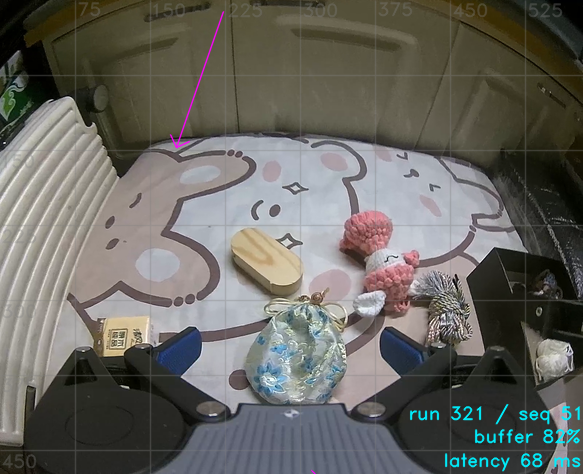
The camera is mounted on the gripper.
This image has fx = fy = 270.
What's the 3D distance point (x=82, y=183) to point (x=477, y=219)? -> Estimated: 64.6 centimetres.
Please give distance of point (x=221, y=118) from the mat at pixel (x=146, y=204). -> Somewhere around 21.0 centimetres.
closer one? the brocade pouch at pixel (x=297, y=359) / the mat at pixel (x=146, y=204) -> The brocade pouch, it seems.
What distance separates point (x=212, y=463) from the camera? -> It's roughly 4.2 centimetres from the lens.
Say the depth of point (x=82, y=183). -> Its depth is about 31.1 centimetres.
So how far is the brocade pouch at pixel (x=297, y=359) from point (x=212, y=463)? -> Around 19.5 centimetres, point to point.
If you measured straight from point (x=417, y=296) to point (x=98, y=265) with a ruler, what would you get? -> It comes to 41.2 centimetres.
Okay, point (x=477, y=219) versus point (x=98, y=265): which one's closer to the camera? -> Going with point (x=98, y=265).
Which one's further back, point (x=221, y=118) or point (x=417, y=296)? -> Point (x=221, y=118).
